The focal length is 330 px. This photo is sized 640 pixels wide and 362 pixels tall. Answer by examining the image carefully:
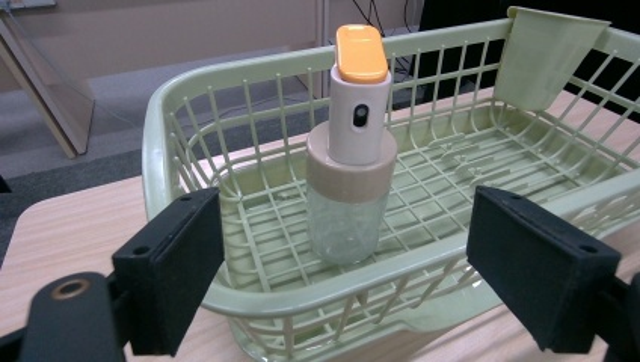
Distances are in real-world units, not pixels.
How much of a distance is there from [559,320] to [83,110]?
6.440 feet

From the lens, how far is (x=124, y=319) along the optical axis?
2.51 inches

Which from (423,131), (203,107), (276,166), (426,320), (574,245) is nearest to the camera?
(574,245)

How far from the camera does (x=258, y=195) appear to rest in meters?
0.324

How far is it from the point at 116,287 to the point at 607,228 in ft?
1.148

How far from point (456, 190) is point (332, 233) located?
0.162 meters

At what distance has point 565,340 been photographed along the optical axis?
0.227 ft

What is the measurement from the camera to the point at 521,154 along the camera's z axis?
0.375 m

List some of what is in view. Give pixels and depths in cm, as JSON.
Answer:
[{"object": "basket", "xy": [181, 97], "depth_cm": 25.6}, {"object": "spray bottle", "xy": [350, 142], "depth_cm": 18.7}]

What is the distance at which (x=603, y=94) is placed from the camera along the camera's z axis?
32.9 cm

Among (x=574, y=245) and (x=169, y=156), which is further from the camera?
(x=169, y=156)

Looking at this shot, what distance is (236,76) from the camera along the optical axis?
0.909ft

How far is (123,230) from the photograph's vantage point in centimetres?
33.9

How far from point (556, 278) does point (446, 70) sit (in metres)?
1.553

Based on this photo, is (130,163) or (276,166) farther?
(130,163)

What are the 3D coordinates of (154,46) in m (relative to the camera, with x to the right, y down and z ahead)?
(-0.679, -0.557, 1.336)

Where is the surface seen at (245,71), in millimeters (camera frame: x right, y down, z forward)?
(-64, -94, 278)

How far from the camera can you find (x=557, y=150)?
0.367 m
